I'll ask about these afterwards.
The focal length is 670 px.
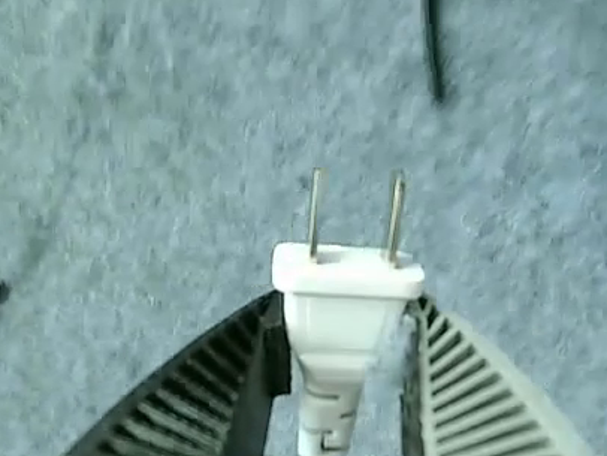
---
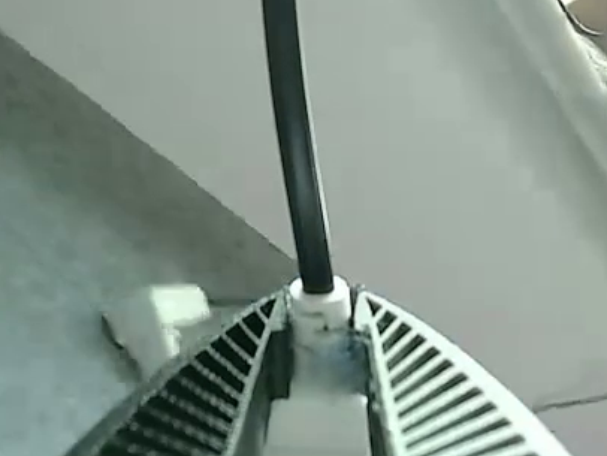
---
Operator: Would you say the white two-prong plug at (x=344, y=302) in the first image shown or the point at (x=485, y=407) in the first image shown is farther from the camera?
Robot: The white two-prong plug at (x=344, y=302) in the first image shown.
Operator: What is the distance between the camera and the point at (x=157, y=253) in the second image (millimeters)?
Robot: 407 millimeters.
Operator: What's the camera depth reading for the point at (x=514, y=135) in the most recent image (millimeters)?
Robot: 475 millimeters.
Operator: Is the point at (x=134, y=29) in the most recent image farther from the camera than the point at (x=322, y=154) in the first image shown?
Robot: Yes.
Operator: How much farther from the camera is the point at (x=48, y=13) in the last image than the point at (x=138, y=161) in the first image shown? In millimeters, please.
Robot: 174 millimeters.
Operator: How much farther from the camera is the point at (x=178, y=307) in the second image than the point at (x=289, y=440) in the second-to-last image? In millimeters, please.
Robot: 106 millimeters.
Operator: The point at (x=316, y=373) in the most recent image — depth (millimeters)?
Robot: 130 millimeters.
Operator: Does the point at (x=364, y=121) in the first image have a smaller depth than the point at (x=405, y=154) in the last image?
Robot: Yes.
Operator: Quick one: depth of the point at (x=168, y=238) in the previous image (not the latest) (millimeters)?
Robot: 234 millimeters.
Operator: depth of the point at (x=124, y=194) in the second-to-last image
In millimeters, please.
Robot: 236 millimeters.
